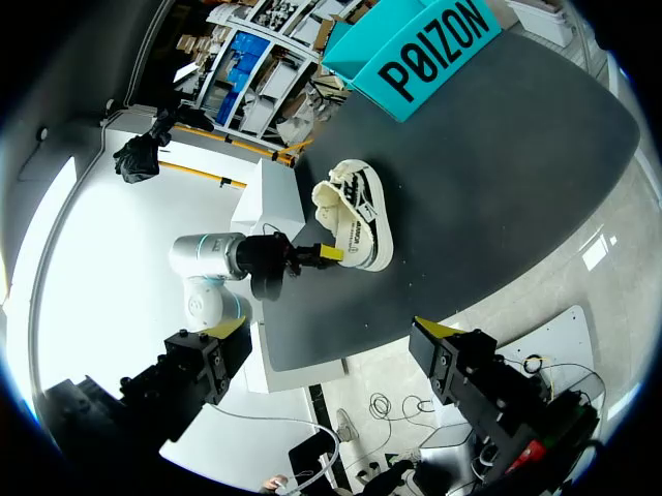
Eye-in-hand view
Please estimate how far the surface at [200, 100] lies from the surface at [494, 147].
Approximately 2.55 metres
Report the depth value at the surface at [337, 96].
Approximately 1.57 metres
The surface at [494, 147] further away than the surface at [187, 127]?
No
depth from camera for the surface at [244, 197]
Approximately 0.83 metres
Which sits further from the lens, the surface at [200, 100] or the surface at [339, 406]?
The surface at [200, 100]
